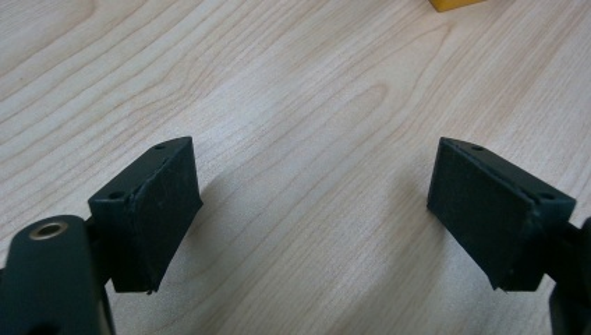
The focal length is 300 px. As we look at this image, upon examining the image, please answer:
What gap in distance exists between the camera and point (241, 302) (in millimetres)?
89

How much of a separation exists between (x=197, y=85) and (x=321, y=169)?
0.198ft

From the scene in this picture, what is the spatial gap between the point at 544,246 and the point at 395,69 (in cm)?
8.9

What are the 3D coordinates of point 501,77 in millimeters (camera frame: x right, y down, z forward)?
(85, -37, 124)

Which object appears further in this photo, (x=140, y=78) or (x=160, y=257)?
(x=140, y=78)

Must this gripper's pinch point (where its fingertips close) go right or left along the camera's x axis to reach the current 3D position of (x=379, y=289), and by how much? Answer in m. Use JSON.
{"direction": "right", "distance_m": 0.021}

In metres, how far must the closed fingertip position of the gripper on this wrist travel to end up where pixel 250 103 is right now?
0.031

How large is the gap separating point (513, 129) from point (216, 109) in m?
0.113

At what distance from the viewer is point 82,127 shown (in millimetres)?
112

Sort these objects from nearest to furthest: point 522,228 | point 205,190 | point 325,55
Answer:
point 522,228 < point 205,190 < point 325,55

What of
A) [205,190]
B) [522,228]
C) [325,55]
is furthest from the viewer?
[325,55]

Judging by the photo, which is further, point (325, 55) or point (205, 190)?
point (325, 55)

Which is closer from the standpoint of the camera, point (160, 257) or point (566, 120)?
point (160, 257)

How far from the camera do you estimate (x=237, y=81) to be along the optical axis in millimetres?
121

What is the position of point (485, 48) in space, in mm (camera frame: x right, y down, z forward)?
(83, -52, 130)

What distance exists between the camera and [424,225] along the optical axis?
3.89 inches

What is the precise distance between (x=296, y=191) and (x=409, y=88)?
0.063 meters

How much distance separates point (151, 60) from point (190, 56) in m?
0.016

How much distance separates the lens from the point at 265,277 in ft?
0.301

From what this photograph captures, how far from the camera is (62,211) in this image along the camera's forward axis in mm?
100

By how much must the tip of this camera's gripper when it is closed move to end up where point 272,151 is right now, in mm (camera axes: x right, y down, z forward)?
(-13, -1, 1)

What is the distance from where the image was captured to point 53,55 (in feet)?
0.414

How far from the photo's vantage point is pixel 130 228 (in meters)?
0.053

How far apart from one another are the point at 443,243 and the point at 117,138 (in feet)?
0.390

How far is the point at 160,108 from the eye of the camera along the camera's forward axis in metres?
0.116

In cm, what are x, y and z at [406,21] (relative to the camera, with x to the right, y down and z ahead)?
(5.0, -6.6, 13.6)

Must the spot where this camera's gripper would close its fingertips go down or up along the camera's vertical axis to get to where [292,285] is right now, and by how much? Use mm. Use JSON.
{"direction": "down", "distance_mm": 40}
